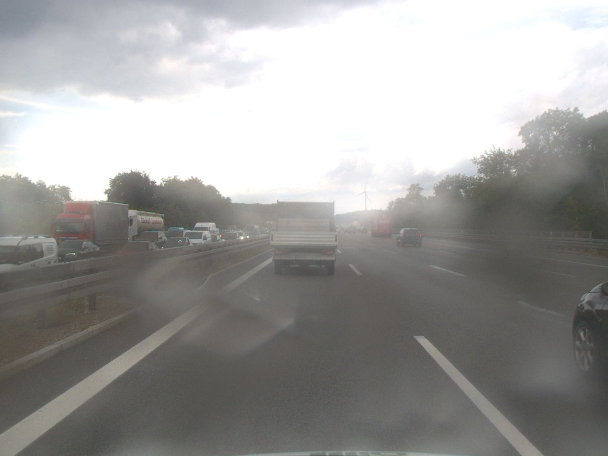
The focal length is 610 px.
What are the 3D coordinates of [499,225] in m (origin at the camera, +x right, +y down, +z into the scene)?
(22.54, -0.21, 70.08)

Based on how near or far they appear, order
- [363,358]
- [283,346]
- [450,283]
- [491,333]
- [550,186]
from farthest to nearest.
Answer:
[550,186], [450,283], [491,333], [283,346], [363,358]

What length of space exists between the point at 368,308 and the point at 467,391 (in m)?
5.80

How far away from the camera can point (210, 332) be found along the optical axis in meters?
8.91

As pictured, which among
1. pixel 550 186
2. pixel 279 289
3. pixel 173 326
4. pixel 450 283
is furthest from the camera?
pixel 550 186

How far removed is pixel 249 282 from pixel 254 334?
27.4 ft

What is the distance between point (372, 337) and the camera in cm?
861

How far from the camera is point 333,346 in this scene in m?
8.01

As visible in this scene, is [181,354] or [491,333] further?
[491,333]

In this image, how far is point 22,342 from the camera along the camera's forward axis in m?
7.97

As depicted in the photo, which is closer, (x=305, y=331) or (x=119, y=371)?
(x=119, y=371)

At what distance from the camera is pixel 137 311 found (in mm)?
10563

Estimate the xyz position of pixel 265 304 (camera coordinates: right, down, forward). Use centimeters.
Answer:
(-77, 144, 1214)

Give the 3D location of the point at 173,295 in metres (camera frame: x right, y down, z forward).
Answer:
(-2.77, 1.37, 13.17)

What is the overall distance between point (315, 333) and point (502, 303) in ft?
17.3

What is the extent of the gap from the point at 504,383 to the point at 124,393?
3655 mm

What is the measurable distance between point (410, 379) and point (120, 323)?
5.27 metres

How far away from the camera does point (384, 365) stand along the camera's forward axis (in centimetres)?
682

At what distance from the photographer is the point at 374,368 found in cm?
673

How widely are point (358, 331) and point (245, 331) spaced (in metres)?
1.67

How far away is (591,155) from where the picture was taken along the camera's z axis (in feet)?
237

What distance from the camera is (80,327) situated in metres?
9.06

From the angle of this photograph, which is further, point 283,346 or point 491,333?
point 491,333
